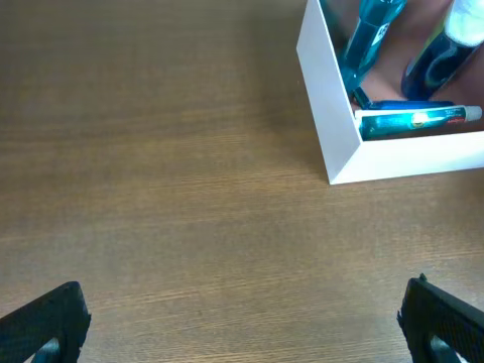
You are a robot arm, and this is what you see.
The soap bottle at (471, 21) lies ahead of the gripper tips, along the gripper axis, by 26 centimeters.
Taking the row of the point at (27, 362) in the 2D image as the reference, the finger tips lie above it.
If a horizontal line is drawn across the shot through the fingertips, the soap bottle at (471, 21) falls above it.
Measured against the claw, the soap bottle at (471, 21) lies right.
